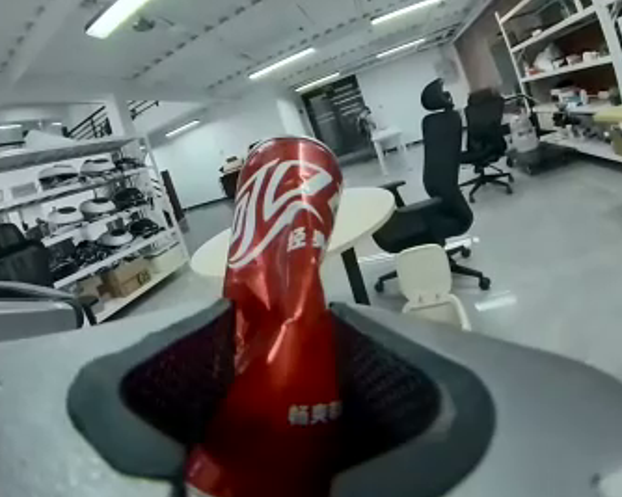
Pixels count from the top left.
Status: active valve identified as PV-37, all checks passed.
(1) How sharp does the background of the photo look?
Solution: The background looks somewhat soft and lacks fine detail.
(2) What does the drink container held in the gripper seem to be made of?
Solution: Thin metal, likely aluminium
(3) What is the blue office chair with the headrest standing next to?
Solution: The chair is black, not blue; it's by a round table.
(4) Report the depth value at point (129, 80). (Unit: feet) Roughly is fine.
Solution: It's roughly 9 ft from the lens.
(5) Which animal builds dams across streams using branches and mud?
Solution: The beaver
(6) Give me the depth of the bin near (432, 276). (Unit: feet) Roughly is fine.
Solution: About 3 ft from the camera.
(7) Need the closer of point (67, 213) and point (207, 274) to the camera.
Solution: Point (207, 274) is nearer.
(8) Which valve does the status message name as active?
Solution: PV-37
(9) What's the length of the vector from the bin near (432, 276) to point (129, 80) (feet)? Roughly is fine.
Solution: 13 ft or so.
